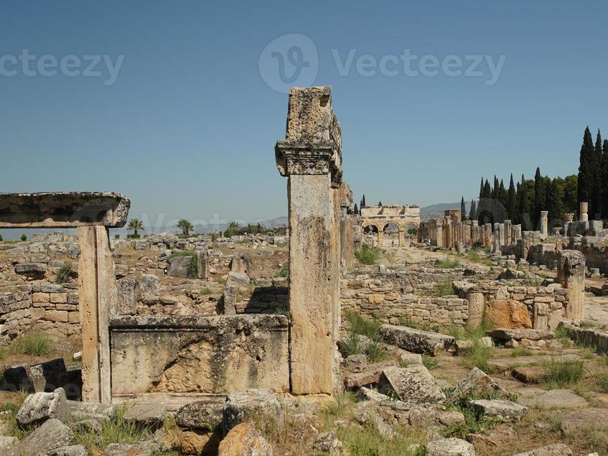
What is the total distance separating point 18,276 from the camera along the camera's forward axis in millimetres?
17305

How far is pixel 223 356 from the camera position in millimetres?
6947

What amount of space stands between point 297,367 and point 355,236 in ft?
87.4

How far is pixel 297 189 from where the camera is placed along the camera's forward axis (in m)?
6.59

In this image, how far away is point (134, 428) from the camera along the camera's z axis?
6.22 metres

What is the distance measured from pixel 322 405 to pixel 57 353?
244 inches

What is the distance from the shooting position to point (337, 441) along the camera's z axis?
500cm

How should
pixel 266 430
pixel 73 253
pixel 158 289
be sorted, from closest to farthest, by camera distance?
pixel 266 430 → pixel 158 289 → pixel 73 253

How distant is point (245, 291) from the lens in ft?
44.5

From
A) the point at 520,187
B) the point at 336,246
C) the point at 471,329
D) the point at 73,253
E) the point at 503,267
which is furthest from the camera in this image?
the point at 520,187

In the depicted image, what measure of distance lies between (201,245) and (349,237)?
1426cm

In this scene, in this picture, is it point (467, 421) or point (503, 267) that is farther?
point (503, 267)

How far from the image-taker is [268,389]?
6.30m

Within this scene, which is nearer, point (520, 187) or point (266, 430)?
point (266, 430)

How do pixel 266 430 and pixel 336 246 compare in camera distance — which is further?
pixel 336 246

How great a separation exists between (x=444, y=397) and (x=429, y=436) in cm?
149

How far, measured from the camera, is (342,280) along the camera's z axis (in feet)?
41.1

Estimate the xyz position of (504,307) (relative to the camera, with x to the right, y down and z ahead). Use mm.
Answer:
(4249, 1688, 11823)

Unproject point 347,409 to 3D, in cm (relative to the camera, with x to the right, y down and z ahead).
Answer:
(49, 201, 623)

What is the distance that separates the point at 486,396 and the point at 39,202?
234 inches

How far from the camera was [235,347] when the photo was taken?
691 centimetres

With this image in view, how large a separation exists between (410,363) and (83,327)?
15.9 ft

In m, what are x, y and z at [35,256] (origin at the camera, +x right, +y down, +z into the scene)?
(-11.82, 1.28, 26.14)
